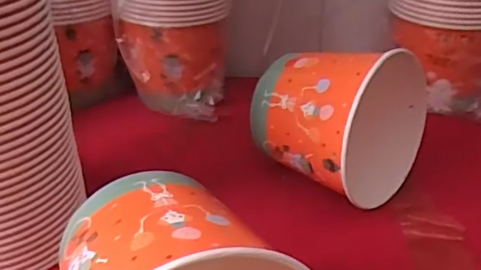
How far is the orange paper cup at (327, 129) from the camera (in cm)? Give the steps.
Endpoints: (249, 126), (425, 126)
Actual size ~ 19.2 cm
Apparent size = 425 - 249 = 176 px
Focal length ~ 510 px
Distance = focal length * actual size / apparent size = 510 * 19.2 / 176 = 55.6 cm
